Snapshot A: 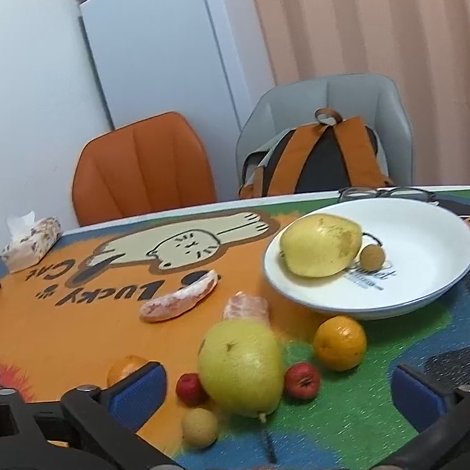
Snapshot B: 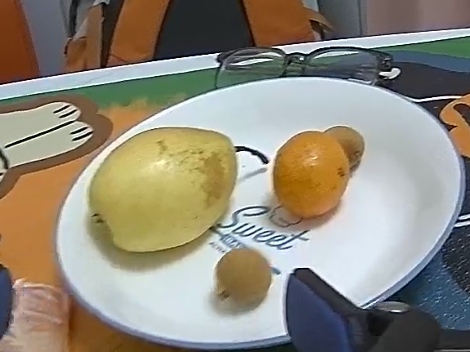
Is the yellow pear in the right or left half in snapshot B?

Left

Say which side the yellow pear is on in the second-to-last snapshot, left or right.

Right

